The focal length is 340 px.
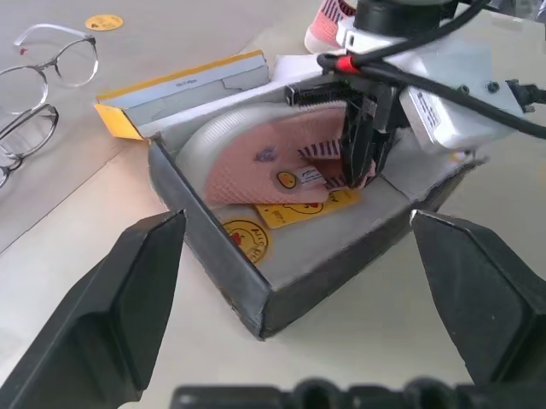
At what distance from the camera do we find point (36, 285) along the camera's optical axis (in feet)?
0.633

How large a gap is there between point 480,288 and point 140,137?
0.214m

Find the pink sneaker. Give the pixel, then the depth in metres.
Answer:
(265, 158), 0.236 metres

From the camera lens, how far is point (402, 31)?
0.171m

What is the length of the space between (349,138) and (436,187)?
66mm

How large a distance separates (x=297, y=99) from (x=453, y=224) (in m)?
0.133

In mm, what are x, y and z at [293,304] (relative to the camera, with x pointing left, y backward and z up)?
(-10, -173, -51)

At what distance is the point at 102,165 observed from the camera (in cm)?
25.4

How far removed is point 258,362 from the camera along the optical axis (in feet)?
0.604

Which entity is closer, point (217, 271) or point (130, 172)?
point (217, 271)

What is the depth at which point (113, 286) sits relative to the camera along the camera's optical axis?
6.3cm

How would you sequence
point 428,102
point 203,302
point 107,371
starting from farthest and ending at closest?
point 203,302 > point 428,102 > point 107,371

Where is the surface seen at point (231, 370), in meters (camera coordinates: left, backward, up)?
(0.022, -0.180, -0.089)

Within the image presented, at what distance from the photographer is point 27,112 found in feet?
0.859

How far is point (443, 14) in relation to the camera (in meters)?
0.170

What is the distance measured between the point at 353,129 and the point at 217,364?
0.539 ft

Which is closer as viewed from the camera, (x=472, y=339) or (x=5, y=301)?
(x=472, y=339)

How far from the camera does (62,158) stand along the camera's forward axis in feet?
0.837
